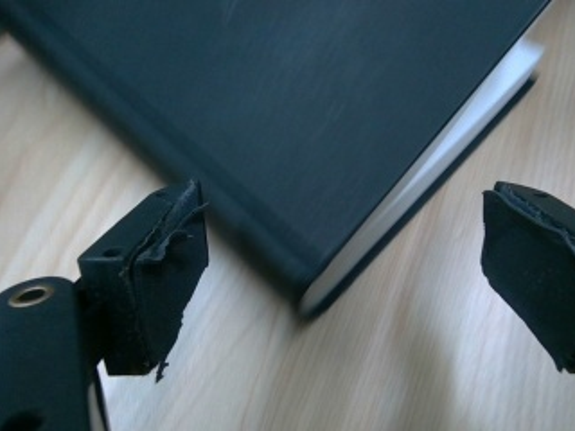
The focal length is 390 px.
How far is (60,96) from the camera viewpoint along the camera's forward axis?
0.668 feet

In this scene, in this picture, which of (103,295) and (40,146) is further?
(40,146)

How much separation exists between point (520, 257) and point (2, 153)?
0.695ft

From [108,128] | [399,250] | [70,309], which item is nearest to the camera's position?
[70,309]

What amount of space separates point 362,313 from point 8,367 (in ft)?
0.316

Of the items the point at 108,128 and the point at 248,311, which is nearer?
the point at 248,311

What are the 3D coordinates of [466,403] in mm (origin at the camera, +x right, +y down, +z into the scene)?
(53, 56, 111)

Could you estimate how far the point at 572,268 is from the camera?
66mm

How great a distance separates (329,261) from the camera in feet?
0.409

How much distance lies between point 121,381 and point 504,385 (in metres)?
0.119

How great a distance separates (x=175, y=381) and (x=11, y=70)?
19.4 centimetres

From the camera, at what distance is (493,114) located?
0.536 ft

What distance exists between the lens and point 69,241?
0.158m

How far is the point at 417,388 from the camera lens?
115 mm

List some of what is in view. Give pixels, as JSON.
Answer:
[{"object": "book", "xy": [299, 117]}]

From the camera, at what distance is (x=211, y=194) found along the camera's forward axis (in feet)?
0.448

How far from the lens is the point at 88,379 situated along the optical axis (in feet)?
0.183

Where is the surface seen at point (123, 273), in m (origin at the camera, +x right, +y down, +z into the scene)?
(-0.029, 0.010, 0.071)
